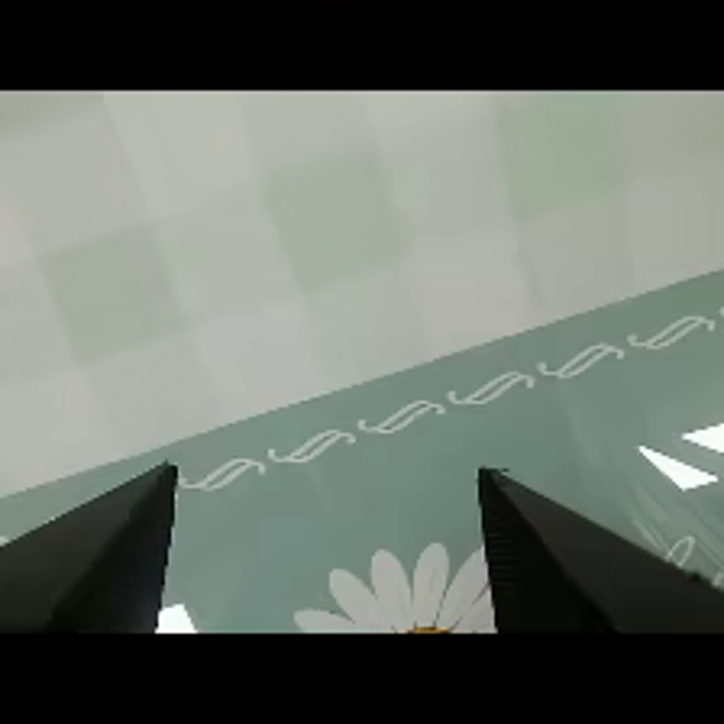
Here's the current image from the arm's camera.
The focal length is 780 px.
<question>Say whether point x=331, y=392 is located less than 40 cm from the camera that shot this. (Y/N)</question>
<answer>Y</answer>
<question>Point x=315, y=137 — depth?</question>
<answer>25.3 cm</answer>
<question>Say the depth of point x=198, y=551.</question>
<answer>30.0 cm</answer>
